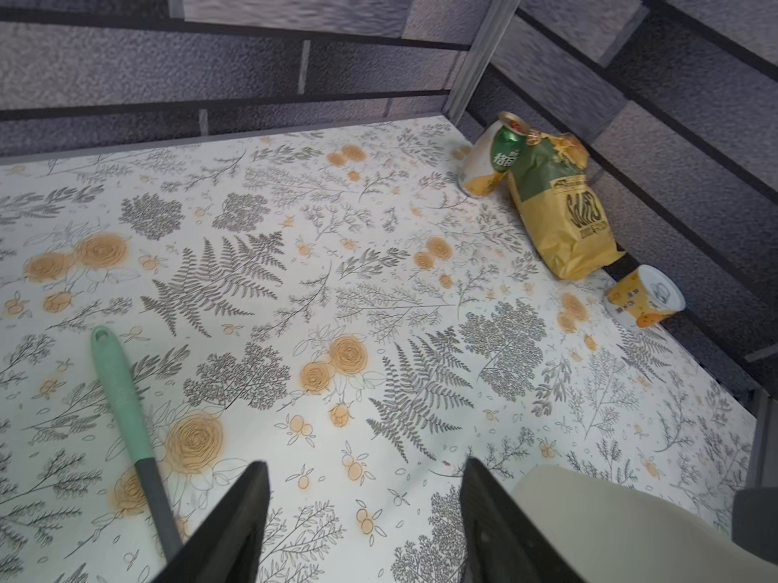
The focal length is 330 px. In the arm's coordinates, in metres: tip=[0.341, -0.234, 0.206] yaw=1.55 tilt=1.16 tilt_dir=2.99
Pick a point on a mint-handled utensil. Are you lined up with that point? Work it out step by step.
Mint-handled utensil: at (113, 369)
Where the gripper would land if it went straight down: (283, 531)
Offset right in the picture ≈ -0.145 m
Offset up in the picture ≈ 0.091 m
Picture right, in the arm's axes = (cos(yaw), sin(yaw)) = (cos(1.55), sin(1.55)) = (0.021, 1.000)
Picture up, in the arm's axes = (-sin(yaw), cos(yaw)) = (-1.000, 0.021)
Move = offset right × picture right + offset up × picture up = -0.145 × (0.021, 1.000) + 0.091 × (-1.000, 0.021) = (-0.094, -0.143) m
New position = tip + move = (0.341, -0.234) + (-0.094, -0.143) = (0.247, -0.377) m
Distance to move = √((-0.094)² + (-0.143)²) = 0.171 m
Lined up (within 0.02 m)? 0.171 ≥ 0.02, so no
